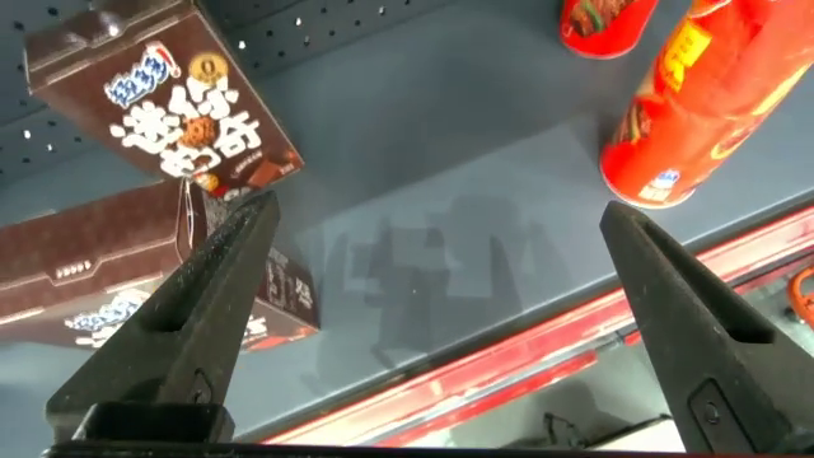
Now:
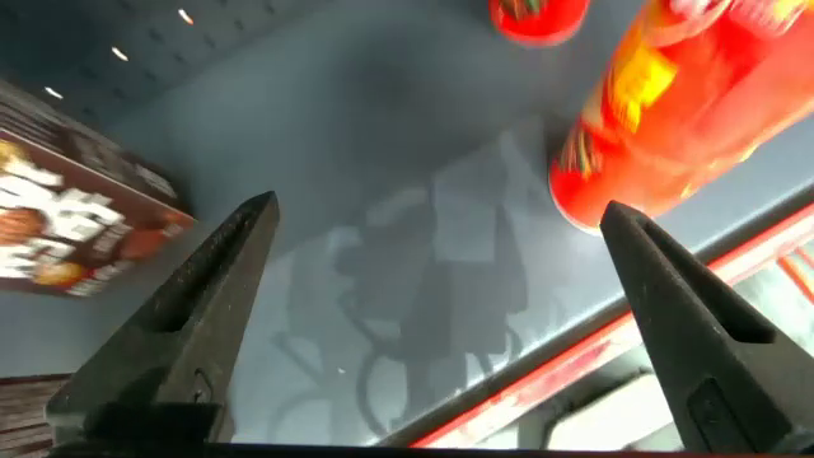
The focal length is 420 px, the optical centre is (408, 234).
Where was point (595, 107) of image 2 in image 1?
[648, 80]
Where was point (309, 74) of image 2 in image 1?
[408, 66]
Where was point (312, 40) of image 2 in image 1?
[412, 41]
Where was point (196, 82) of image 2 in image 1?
[315, 64]
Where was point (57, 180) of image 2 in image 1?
[236, 99]
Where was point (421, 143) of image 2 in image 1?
[496, 124]
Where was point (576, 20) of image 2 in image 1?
[632, 42]
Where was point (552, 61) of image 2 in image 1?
[609, 72]
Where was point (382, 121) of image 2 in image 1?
[464, 105]
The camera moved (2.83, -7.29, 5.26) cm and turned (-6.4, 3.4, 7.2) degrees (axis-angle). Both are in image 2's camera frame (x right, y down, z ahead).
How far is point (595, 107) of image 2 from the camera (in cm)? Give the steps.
Same point in image 1: (648, 80)
Lens distortion: small
Without the rotation = (648, 80) rotated by (6.4, -3.4, -7.2) degrees = (603, 2)
Disparity in y = 2 - 107 = -105 px
Pixels from centre = 2 - 234 = -232 px
Depth = (focal length * move down - pixels from centre * move ahead) / disparity = (420 * (-7.29) - (-232) * 5.26) / (-105) = (-3061.8 - (-1220.32)) / (-105) = -1841.48 / (-105) = 17.5 cm
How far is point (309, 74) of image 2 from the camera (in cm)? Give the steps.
Same point in image 1: (408, 66)
Lens distortion: small
Without the rotation = (408, 66) rotated by (6.4, -3.4, -7.2) degrees = (357, 11)
Disparity in y = 11 - 74 = -63 px
Pixels from centre = 11 - 234 = -223 px
Depth = (focal length * move down - pixels from centre * move ahead) / disparity = (420 * (-7.29) - (-223) * 5.26) / (-63) = (-3061.8 - (-1172.98)) / (-63) = -1888.82 / (-63) = 30.0 cm
